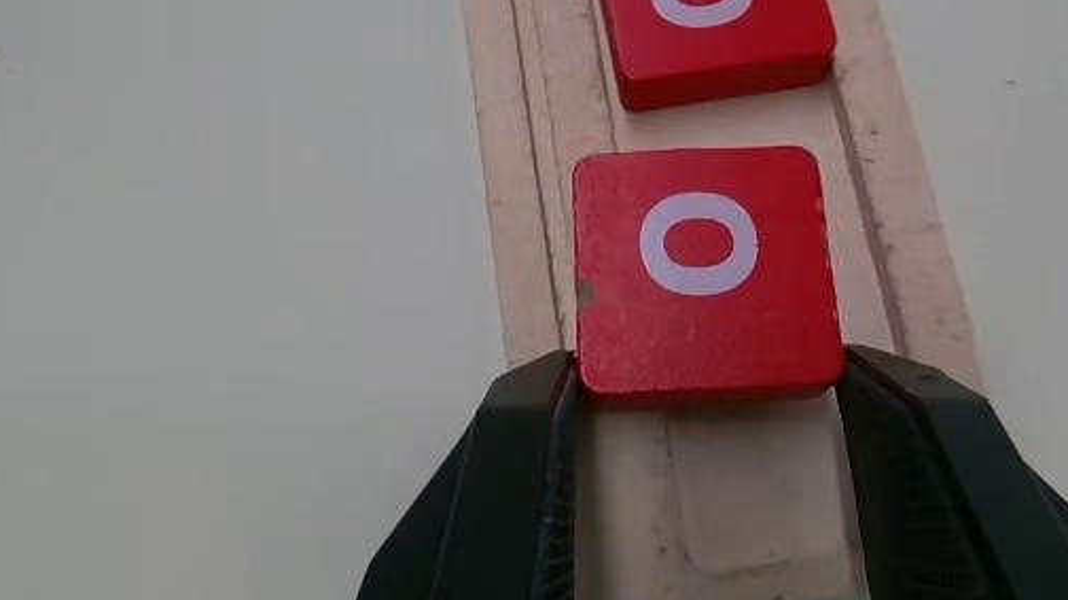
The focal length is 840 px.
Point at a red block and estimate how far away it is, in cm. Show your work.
Location: (706, 289)
Edges: (578, 281), (830, 268)
Size in pixels = sqrt((830 - 578)^2 + (281 - 268)^2) = 252 px
Physical size ≈ 2.9 cm
Distance = focal length * physical size / size in pixels = 840 * 2.9 / 252 = 9.7 cm
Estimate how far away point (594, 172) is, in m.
0.100
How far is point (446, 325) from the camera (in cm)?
12.2
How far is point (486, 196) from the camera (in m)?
0.127
